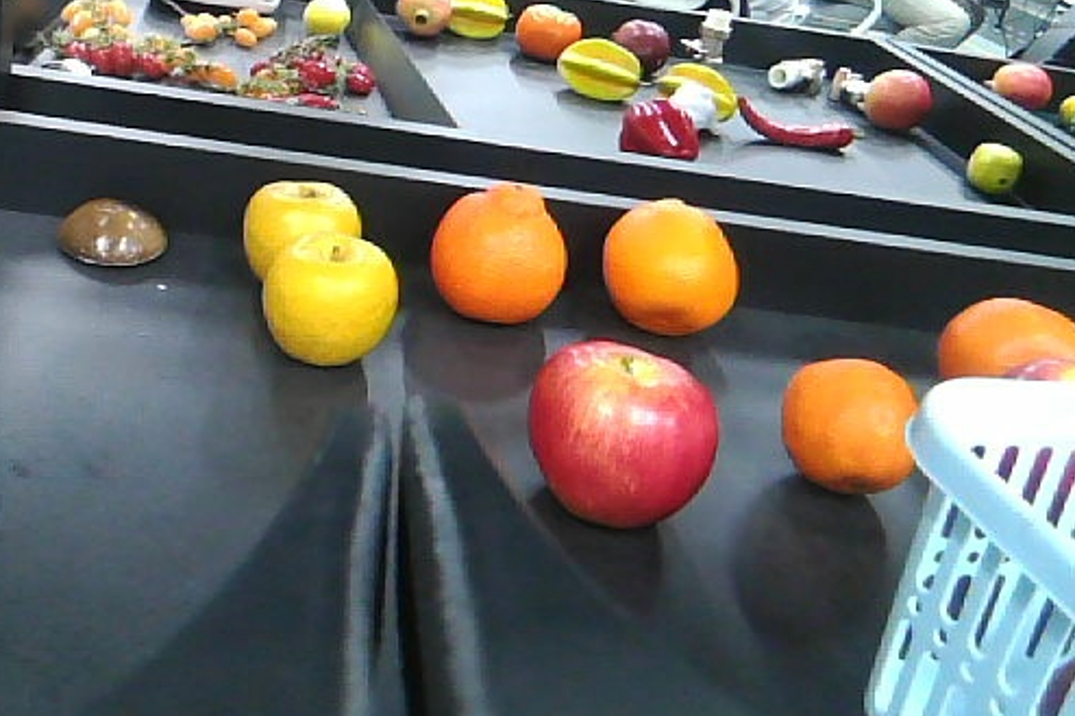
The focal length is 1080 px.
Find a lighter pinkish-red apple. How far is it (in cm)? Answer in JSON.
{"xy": [619, 429], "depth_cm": 53.8}
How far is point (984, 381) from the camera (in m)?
0.448
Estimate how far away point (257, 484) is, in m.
0.557
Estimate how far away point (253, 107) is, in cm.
90.5
